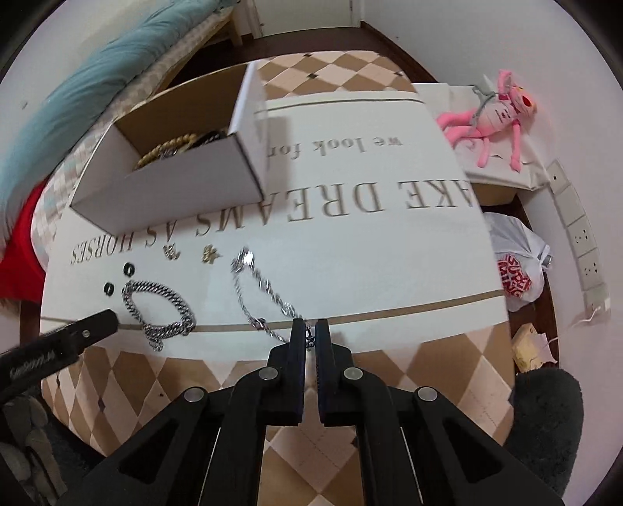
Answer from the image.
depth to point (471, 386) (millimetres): 122
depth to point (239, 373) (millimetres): 143
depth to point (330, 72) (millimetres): 249
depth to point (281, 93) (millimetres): 237
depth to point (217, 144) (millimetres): 120
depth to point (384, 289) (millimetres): 152
